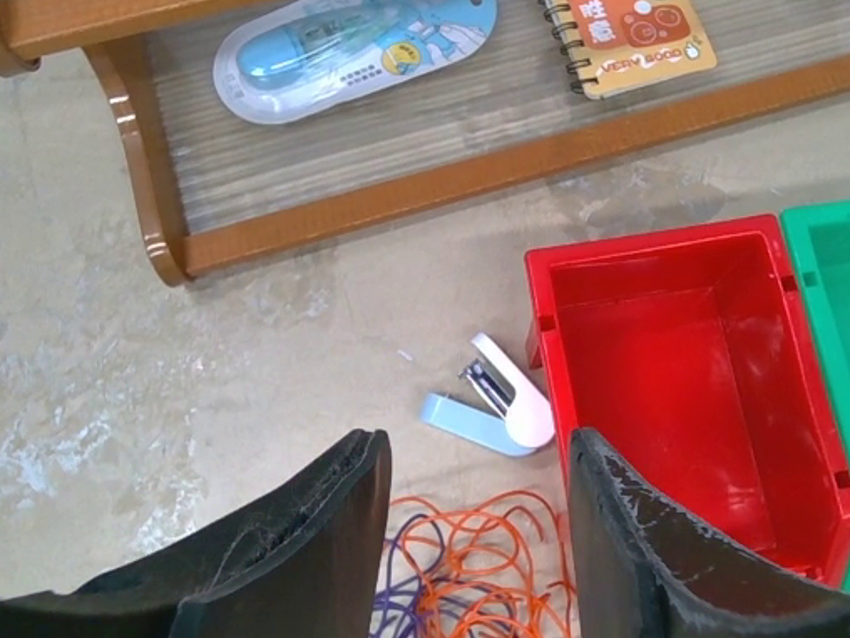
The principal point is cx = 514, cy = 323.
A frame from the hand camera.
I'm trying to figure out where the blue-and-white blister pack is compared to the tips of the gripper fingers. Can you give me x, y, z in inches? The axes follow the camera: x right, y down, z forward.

(-2.6, -7.7, 10.4)

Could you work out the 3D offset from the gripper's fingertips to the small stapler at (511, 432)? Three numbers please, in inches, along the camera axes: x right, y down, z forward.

(0.2, 1.1, 8.1)

